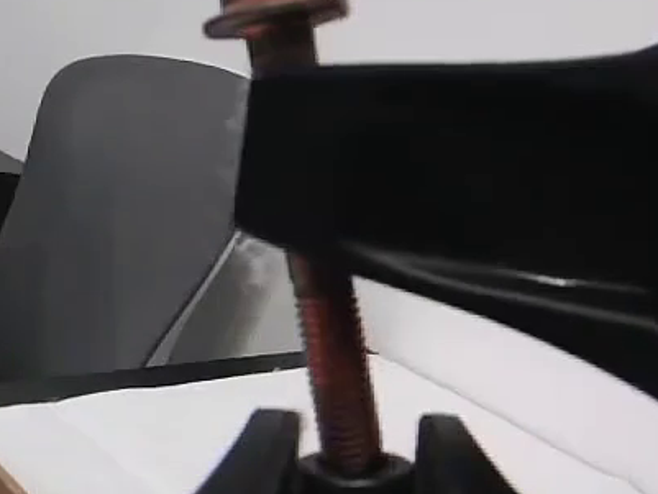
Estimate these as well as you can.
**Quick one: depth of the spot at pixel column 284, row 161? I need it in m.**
0.098m.

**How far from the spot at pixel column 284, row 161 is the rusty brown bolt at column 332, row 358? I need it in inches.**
1.1in.

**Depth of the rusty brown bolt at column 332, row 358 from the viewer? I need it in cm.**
10.9cm.

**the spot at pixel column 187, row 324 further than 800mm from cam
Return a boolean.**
True

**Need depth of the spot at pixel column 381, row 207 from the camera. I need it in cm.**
9.7cm.

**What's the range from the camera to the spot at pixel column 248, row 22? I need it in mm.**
98mm.

